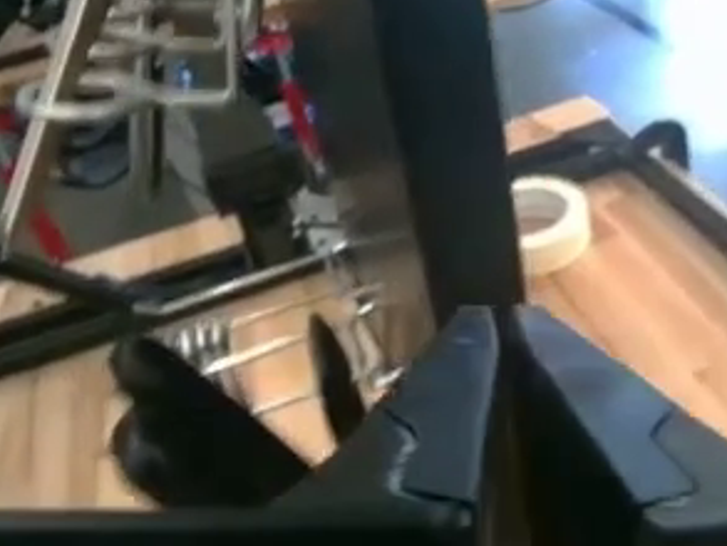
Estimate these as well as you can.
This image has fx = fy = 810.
What's nearer the camera in this picture, the surface at x=11, y=410 or the surface at x=631, y=388? The surface at x=631, y=388 is closest.
does the surface at x=23, y=430 sit further than 32cm away from the lens Yes
Camera-to-surface at x=58, y=457 range? Round it. Roughly 69cm.
As seen in the photo, which lies farther from the camera: the surface at x=532, y=269 or the surface at x=676, y=93? The surface at x=676, y=93.
Measure the surface at x=676, y=93 to the surface at x=631, y=388, straight line. Round it. I get 281cm.
The surface at x=559, y=112 is less than 57cm from camera, true? No
